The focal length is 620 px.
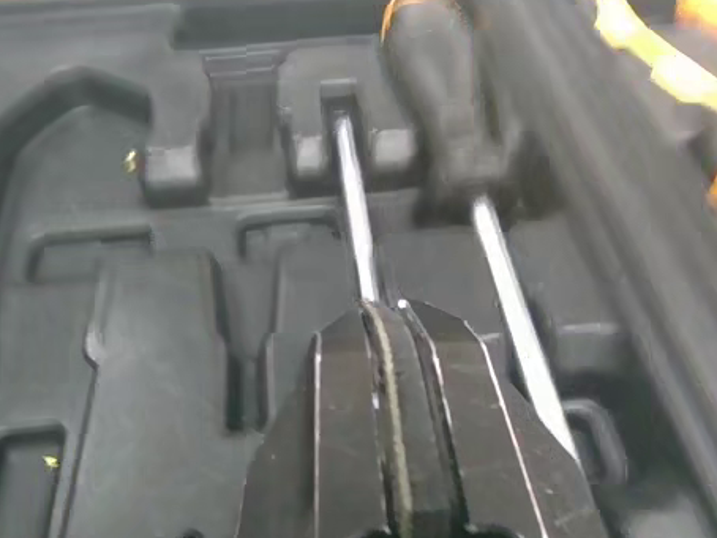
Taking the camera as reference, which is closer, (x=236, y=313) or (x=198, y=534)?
(x=198, y=534)

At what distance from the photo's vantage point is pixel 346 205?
0.445 feet

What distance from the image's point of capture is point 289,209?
5.77 inches

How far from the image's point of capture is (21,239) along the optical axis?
5.52 inches

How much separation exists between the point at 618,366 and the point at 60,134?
0.147 m

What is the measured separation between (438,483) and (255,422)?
5.2cm

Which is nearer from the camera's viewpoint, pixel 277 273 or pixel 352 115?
pixel 277 273

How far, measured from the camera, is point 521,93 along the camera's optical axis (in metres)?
0.153

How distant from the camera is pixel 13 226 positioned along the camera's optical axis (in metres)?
0.142

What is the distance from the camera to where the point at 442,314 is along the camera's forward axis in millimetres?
91

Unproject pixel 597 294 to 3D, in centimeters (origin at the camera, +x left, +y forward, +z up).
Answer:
(-4.5, 11.8, -0.5)

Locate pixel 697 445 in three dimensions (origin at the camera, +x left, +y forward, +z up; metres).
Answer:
(-0.052, 0.096, -0.027)

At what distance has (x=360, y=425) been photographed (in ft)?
0.218

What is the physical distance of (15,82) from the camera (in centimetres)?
16.3

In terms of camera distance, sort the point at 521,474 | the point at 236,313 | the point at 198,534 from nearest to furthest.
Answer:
the point at 521,474 < the point at 198,534 < the point at 236,313

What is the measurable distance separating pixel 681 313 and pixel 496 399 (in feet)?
0.185

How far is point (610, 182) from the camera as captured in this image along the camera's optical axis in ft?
0.423

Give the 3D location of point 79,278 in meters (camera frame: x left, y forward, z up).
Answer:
(0.062, 0.135, -0.002)

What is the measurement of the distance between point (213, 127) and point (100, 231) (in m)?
0.039

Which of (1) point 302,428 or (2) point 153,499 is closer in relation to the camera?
(1) point 302,428

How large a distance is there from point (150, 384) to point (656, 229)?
0.099m

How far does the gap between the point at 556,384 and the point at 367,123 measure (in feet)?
0.249

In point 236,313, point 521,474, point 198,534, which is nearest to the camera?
point 521,474
